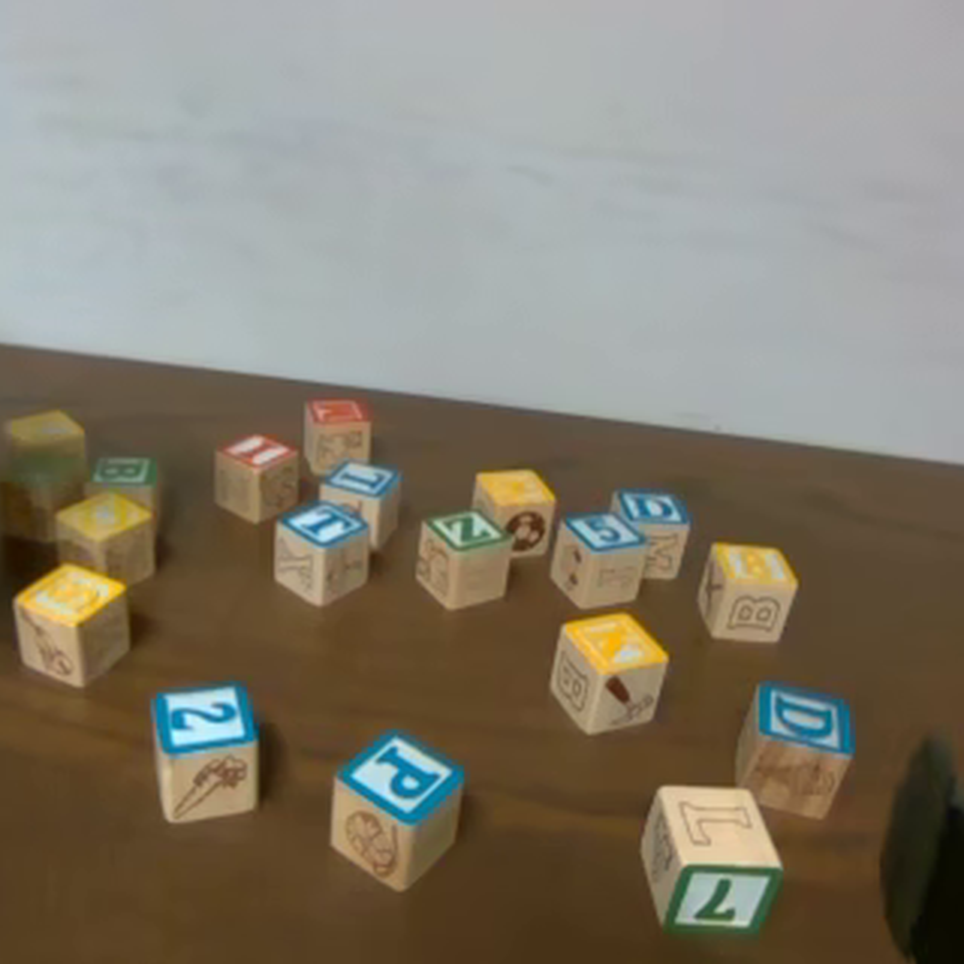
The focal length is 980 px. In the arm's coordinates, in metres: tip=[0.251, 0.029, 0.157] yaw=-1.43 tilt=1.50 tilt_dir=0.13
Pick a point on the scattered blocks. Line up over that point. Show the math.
Scattered blocks: pixel (399, 799)
Where the gripper would land: below the image
Error right in the image ≈ 0.010 m
Error up in the image ≈ 0.149 m
Image right, in the arm's axes = (cos(yaw), sin(yaw)) = (cos(-1.43), sin(-1.43)) = (0.140, -0.990)
Image up, in the arm's axes = (-sin(yaw), cos(yaw)) = (0.990, 0.140)
Move = error right × image right + error up × image up = 0.010 × (0.140, -0.990) + 0.149 × (0.990, 0.140) = (0.149, 0.011) m
New position = tip + move = (0.251, 0.029) + (0.149, 0.011) = (0.400, 0.040) m
Length of the move = √(0.149² + 0.011²) = 0.149 m
Lined up already (within 0.02 m)? 0.149 ≥ 0.02, so no
